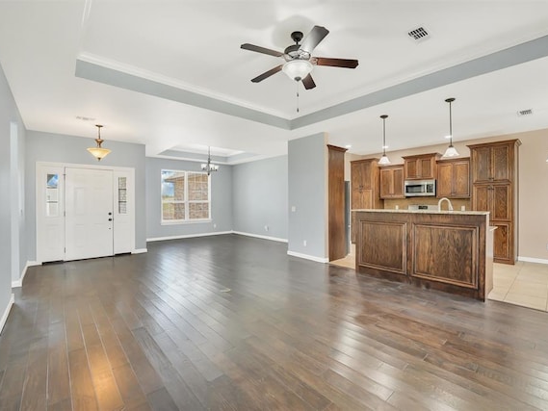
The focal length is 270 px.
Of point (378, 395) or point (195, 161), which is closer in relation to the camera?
point (378, 395)

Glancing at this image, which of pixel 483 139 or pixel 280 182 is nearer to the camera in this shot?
pixel 483 139

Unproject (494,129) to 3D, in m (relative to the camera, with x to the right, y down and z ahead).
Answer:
(4.72, -1.63, 5.62)

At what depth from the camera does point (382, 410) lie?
5.56 feet

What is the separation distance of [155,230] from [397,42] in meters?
8.71

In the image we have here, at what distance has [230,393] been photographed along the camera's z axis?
74.5 inches

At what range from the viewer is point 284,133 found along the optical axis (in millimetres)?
5936

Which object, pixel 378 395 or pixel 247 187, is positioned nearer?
pixel 378 395

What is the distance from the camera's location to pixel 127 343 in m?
2.60

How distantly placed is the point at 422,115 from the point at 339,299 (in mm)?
3477

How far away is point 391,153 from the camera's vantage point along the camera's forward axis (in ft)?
26.7

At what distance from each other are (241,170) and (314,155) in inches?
207

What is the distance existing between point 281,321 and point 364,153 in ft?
22.9

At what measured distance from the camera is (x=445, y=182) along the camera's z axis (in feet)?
22.1

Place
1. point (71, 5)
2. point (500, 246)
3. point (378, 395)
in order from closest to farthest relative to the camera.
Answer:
point (378, 395) → point (71, 5) → point (500, 246)

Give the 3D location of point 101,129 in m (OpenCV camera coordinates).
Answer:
(-3.50, -1.55, 5.67)

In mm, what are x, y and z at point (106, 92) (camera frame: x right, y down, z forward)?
(-2258, -1525, 3764)

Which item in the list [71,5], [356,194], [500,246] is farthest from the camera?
[356,194]

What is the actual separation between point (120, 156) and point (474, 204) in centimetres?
843

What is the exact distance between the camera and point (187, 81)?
13.1 ft

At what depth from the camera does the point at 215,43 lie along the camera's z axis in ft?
10.0

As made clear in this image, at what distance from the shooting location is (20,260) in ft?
15.4

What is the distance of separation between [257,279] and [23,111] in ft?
15.6
